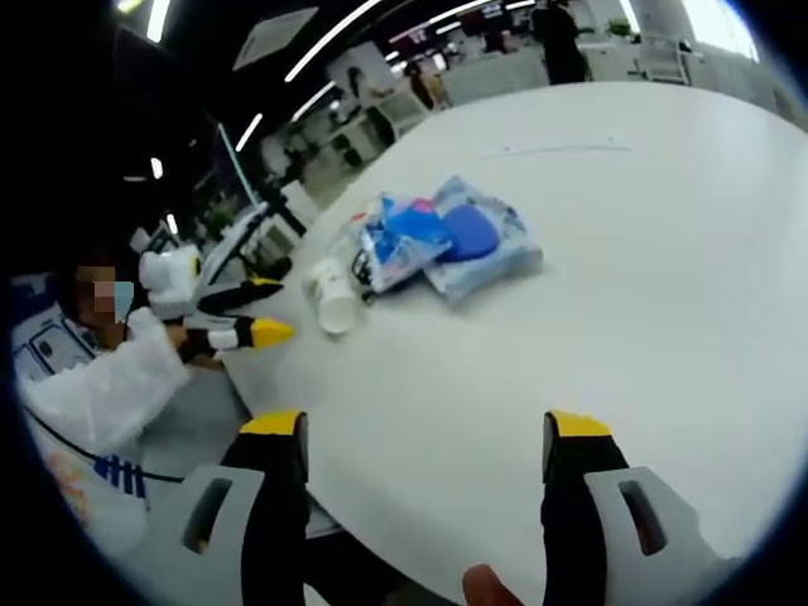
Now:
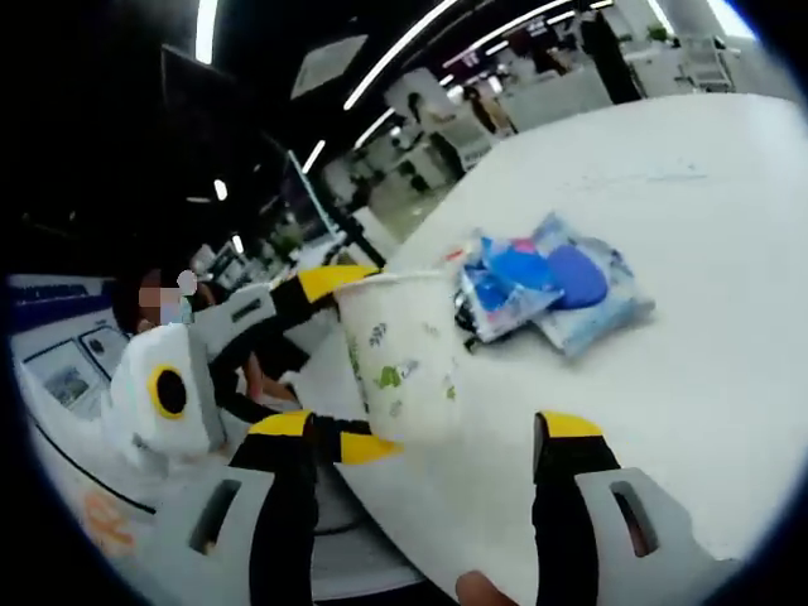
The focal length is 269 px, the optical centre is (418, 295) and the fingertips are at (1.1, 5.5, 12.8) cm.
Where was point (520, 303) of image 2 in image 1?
[408, 254]
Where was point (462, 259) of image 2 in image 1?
[365, 220]
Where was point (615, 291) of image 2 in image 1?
[505, 243]
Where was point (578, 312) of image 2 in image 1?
[467, 263]
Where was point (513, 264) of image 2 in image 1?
[409, 222]
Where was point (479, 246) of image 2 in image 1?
[380, 207]
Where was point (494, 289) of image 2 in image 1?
[389, 245]
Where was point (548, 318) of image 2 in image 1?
[437, 269]
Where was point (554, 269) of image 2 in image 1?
[449, 226]
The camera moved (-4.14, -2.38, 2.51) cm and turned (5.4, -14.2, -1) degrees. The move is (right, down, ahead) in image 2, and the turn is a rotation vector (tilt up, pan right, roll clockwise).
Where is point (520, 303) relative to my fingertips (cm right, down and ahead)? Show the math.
Same point in image 1: (408, 254)
Lens distortion: too large to triangulate
Depth ≈ 24.4 cm
Right of the camera ≈ 9.8 cm
Down from the camera ≈ 0.8 cm
Offset = (right, down, depth) - fingertips = (9.8, 0.8, 24.4) - (1.1, 5.5, 12.8) = (8.7, -4.7, 11.6) cm
Is that point where the fingertips would close? no
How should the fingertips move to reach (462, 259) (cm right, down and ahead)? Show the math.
Same point in image 1: (365, 220)
Lens distortion: too large to triangulate
Depth ≈ 36.5 cm
Right of the camera = (x - centre x) × depth / focal length = (462 - 418) × 36.5 / 269 = 6.0 cm
Down from the camera = (y - centre y) × depth / focal length = (259 - 295) × 36.5 / 269 = -4.9 cm
Offset = (right, down, depth) - fingertips = (6.0, -4.9, 36.5) - (1.1, 5.5, 12.8) = (4.9, -10.4, 23.7) cm
Is that point where the fingertips would close? no
